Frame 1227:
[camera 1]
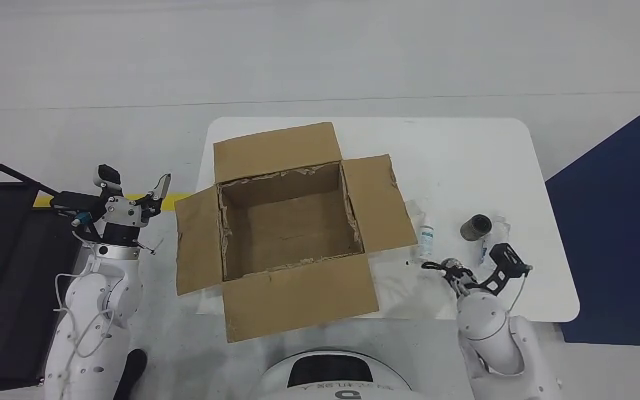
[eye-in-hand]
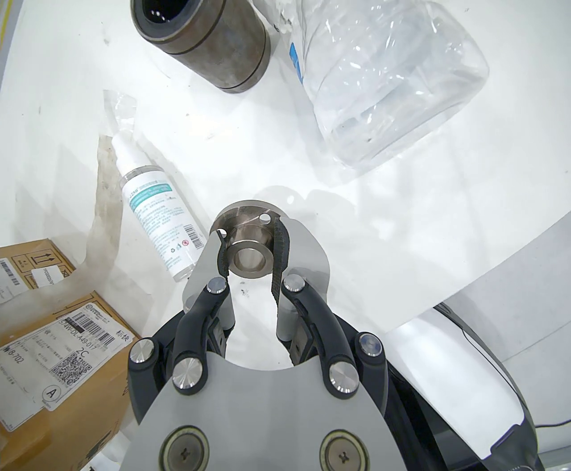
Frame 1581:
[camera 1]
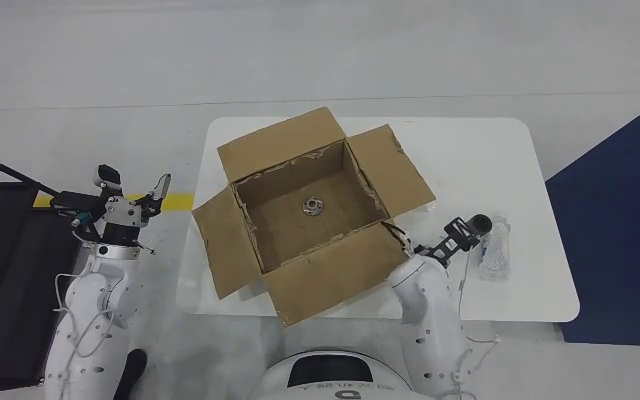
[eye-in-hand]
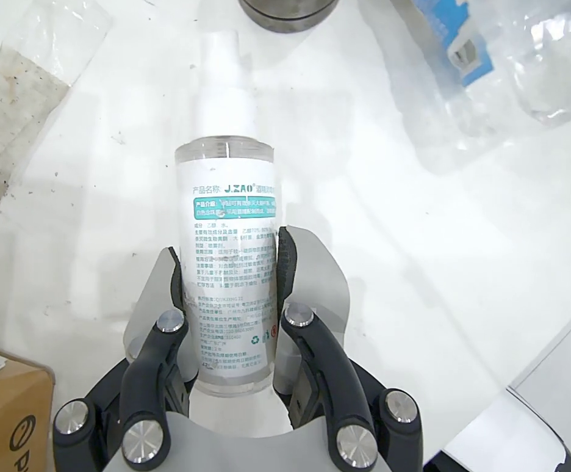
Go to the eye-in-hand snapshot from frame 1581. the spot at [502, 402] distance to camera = 50.6cm
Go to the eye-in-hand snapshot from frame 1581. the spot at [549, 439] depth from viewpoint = 51.3cm
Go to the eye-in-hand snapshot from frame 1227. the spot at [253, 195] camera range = 45.8cm
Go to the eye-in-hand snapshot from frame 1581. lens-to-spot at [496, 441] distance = 49.3cm
